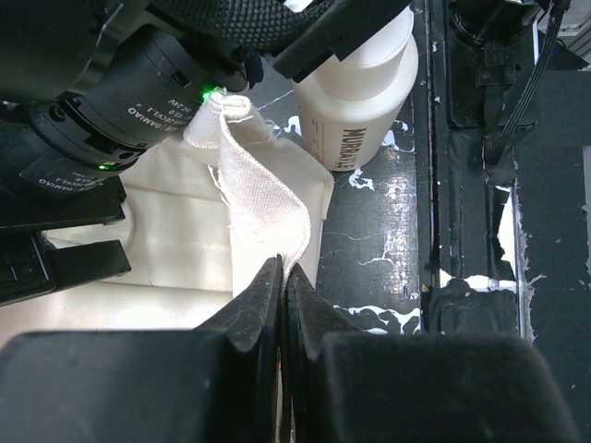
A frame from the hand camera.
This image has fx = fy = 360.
- how far apart point (18,222) and point (53,317)
[centimeters] No need to be exact. Leave out the unit.
= 17
- In this picture, how far from the camera is point (529,29), in centimeters? No need to be exact. Leave out the unit.
= 30
- Work out how far point (344,87) is from the camera's viewpoint. [centimeters] No need to be exact. Leave out the unit.
= 18
- Let me know the depth of point (330,281). [centimeters] No need to be exact. Leave out the unit.
= 31
- the camera and point (18,222) less than 10 cm apart?
= No
- What distance separates point (344,87) from point (330,281), in centimeters? No need to be exact. Leave out the unit.
= 17
- Find the distance between point (310,154) and point (317,148). [centimeters] No need to be exact. Leave out the unit.
= 3
